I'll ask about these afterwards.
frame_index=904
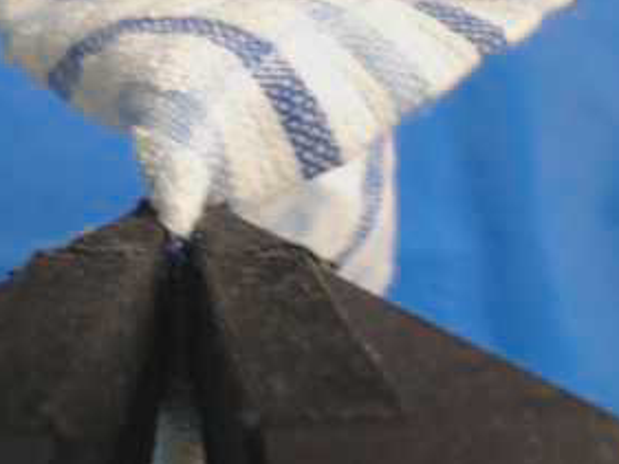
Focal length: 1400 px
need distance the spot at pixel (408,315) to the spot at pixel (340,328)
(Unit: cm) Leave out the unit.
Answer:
0.7
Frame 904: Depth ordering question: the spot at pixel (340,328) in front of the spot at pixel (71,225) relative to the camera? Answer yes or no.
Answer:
Yes
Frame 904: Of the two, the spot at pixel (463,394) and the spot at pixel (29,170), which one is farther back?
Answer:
spot at pixel (29,170)
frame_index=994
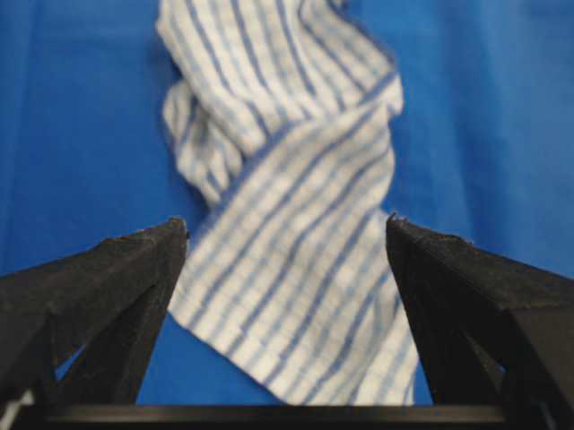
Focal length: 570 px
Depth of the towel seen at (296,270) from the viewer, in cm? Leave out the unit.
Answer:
33.1
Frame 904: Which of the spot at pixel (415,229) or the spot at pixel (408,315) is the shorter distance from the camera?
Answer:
spot at pixel (408,315)
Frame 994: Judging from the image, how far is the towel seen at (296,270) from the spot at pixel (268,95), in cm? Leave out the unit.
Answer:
10.9
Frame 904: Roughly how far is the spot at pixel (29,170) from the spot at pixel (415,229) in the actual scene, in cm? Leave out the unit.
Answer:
17.3
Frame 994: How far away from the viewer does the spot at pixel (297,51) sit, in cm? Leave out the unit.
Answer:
36.5
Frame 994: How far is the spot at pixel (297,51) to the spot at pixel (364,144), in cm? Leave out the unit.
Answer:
7.7
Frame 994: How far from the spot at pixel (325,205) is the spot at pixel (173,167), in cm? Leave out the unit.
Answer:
10.1
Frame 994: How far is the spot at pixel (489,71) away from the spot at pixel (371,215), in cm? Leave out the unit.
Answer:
13.1
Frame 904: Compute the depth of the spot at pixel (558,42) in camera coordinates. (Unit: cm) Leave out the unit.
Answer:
66.0
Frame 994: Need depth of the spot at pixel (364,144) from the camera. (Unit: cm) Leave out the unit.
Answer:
34.2
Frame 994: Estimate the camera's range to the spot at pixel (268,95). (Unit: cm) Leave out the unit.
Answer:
35.3
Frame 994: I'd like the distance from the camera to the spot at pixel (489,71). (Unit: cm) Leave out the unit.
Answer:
37.5
